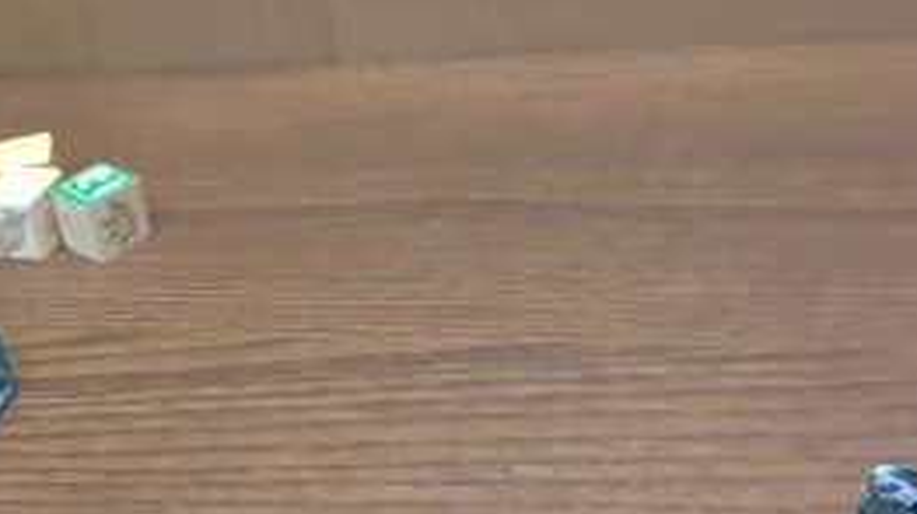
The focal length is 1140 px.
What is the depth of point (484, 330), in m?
0.415
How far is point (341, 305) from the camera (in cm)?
44.2
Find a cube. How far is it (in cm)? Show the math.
Position in the image: (103, 197)
Opposite edges: (86, 168), (115, 254)
Span in pixels = sqrt((115 - 86)^2 + (254 - 168)^2) = 91 px
True span: about 4.0 cm
Depth = focal length * true span / span in pixels = 1140 * 4.0 / 91 = 50.1 cm
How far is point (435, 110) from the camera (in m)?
0.583
